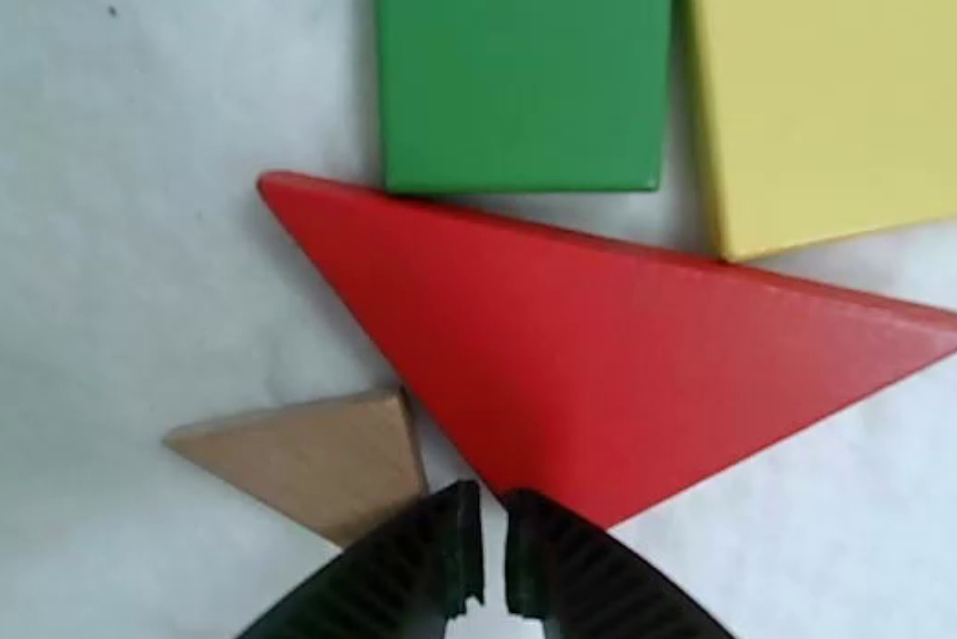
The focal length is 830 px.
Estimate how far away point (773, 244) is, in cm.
10.0
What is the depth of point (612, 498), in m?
0.117
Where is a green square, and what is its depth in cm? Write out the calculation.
Pixel: (526, 77)
Edges: (377, 81), (668, 81)
Size in pixels = 668 - 377 = 291 px
Physical size: about 3.3 cm
Distance = focal length * physical size / size in pixels = 830 * 3.3 / 291 = 9.4 cm
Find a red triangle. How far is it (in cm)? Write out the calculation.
Pixel: (608, 352)
Edges: (568, 504), (622, 242)
Size in pixels = sqrt((622 - 568)^2 + (504 - 242)^2) = 268 px
Physical size: about 3.7 cm
Distance = focal length * physical size / size in pixels = 830 * 3.7 / 268 = 11.5 cm
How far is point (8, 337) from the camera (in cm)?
11.9
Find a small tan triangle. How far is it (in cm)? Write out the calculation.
Pixel: (317, 458)
Edges: (284, 406), (305, 527)
Size in pixels = sqrt((305 - 284)^2 + (527 - 406)^2) = 123 px
Physical size: about 1.9 cm
Distance = focal length * physical size / size in pixels = 830 * 1.9 / 123 = 12.8 cm
